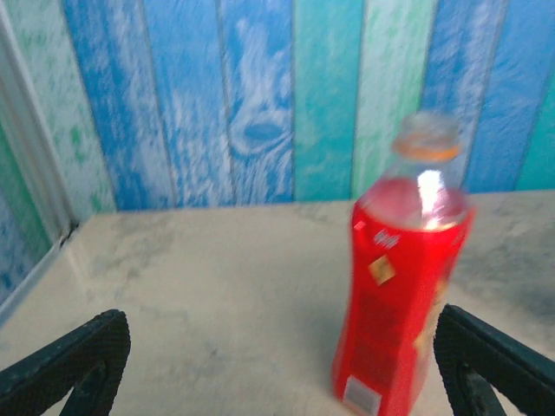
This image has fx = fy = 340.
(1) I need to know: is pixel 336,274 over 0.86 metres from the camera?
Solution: nope
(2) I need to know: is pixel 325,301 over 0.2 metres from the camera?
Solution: yep
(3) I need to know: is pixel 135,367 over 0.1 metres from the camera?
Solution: yep
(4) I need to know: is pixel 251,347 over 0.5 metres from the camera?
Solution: nope
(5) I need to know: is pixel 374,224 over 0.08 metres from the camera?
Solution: yep
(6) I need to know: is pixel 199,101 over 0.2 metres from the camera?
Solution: yep
